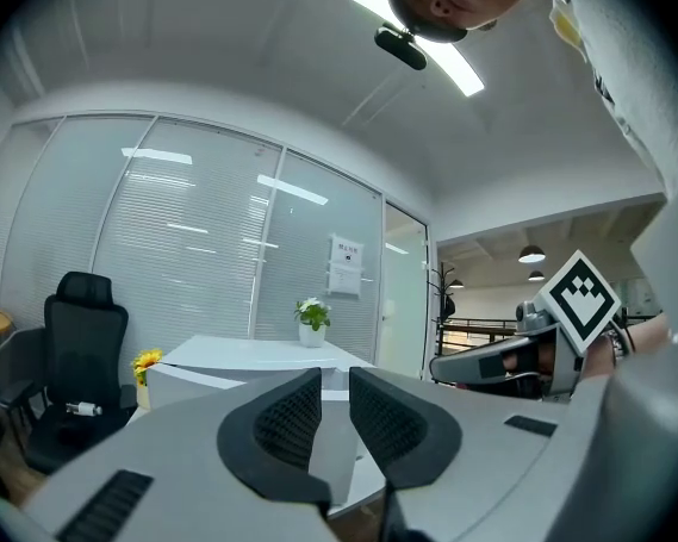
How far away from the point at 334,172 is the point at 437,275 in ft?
6.21

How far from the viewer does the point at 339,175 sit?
5.530ft

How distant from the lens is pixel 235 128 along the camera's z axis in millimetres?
1150

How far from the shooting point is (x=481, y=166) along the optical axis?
2006mm

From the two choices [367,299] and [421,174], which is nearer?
[367,299]

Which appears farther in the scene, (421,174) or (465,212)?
(421,174)

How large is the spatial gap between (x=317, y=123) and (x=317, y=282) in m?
1.70

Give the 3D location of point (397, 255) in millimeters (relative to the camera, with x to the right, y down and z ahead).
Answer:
(681, -184, 2059)

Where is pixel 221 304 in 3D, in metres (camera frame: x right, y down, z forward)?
(-0.746, 0.205, 1.003)

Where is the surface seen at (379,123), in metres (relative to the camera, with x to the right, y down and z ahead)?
(0.592, -2.130, 2.189)

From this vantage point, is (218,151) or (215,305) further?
(218,151)

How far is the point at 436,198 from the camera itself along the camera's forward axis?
8.691ft

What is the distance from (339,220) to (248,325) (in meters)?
1.14

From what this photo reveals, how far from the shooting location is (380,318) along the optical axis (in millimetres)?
1707

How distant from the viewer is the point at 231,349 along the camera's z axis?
1.284 ft

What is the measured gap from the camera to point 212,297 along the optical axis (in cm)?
97.9

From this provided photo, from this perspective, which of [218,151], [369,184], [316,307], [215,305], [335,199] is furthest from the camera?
[369,184]

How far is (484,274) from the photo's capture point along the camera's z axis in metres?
4.01

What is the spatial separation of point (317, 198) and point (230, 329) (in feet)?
4.04

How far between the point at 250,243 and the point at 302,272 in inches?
16.71

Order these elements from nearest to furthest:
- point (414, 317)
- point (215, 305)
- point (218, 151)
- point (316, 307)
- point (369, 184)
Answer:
point (316, 307)
point (215, 305)
point (218, 151)
point (369, 184)
point (414, 317)

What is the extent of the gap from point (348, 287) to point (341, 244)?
0.38 m

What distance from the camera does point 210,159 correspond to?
1047 millimetres
